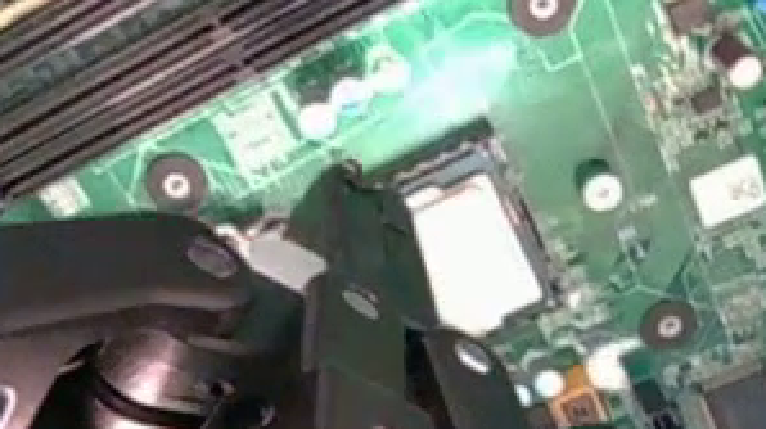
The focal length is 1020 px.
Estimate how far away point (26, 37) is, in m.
0.18
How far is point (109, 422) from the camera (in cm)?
11.2
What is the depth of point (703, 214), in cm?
20.2
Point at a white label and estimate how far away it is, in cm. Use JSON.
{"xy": [728, 193], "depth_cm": 20.0}
